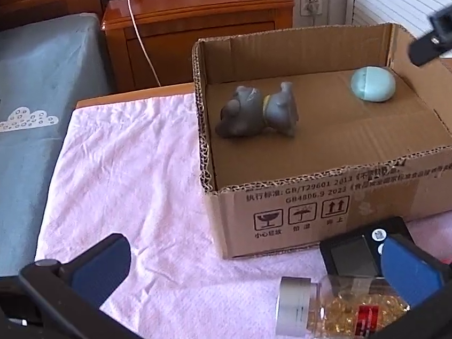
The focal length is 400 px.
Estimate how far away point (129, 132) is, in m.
0.420
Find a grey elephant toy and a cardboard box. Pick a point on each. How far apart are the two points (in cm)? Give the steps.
Grey elephant toy: at (250, 111), depth ~ 36.1 cm
Cardboard box: at (416, 162), depth ~ 26.2 cm
Difference in the image plane ~ 12.4 cm
Depth difference = 36.1 - 26.2 = 9.9 cm
Straight-line distance = sqrt(difference in the image plane**2 + depth difference**2) = sqrt(12.4**2 + 9.9**2) = 15.9 cm
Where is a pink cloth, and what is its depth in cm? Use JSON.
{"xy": [125, 174], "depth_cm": 37.2}
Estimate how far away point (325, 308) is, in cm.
21.8
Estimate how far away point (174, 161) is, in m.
0.385
